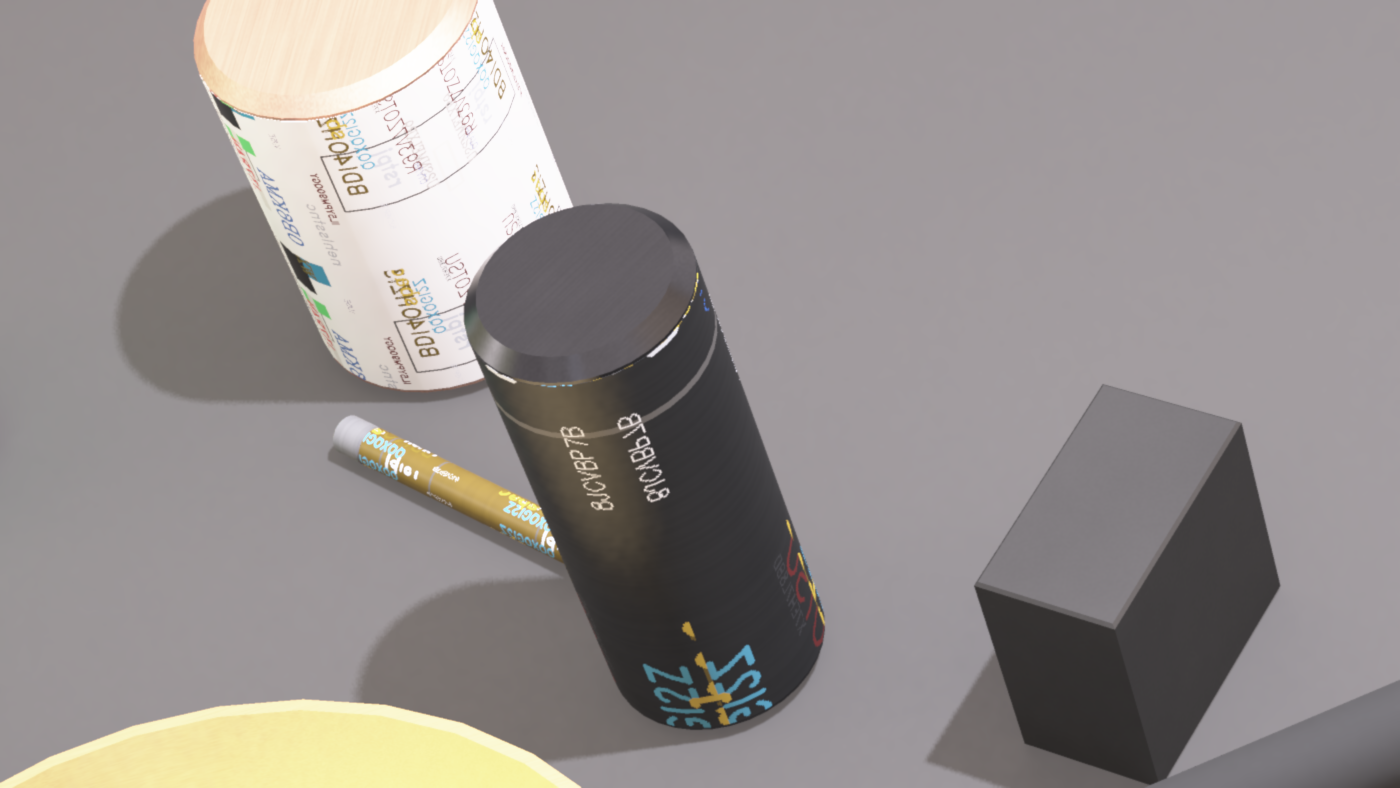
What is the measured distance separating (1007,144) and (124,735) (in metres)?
0.286

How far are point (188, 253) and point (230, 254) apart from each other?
0.013 m

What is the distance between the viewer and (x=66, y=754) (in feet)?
3.313

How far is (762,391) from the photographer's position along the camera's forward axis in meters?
1.094

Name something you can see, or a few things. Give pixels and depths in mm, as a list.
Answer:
- pen (445, 483): 1086 mm

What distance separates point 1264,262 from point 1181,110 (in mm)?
61

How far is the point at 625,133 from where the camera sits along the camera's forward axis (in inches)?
46.02

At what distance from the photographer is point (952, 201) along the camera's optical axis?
1.121 m

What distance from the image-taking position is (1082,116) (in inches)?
44.48

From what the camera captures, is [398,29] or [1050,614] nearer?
[1050,614]

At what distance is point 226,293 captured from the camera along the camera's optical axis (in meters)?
1.166

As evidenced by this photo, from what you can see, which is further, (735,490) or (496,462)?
(496,462)

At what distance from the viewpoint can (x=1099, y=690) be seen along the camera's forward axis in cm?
96.2

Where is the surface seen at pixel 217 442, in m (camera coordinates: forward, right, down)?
(1.130, -0.126, 0.013)

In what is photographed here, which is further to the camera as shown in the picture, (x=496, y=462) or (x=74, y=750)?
(x=496, y=462)

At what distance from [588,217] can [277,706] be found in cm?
14.2

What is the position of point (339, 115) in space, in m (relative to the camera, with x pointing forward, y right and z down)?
(1.043, -0.087, -0.067)

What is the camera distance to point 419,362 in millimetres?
1108
